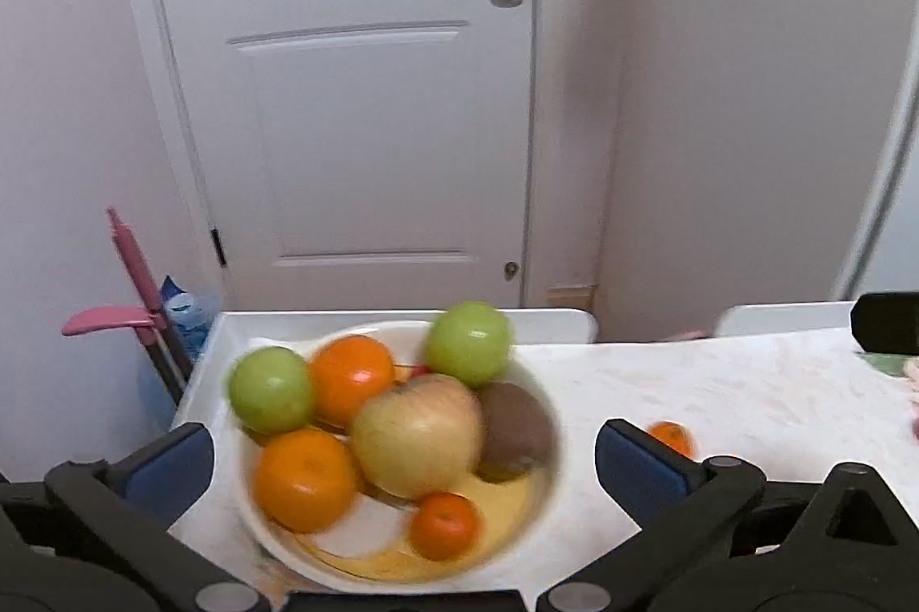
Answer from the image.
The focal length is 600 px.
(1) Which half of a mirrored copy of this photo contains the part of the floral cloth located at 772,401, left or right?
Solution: Left.
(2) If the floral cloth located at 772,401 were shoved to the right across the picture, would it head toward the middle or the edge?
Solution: The edge.
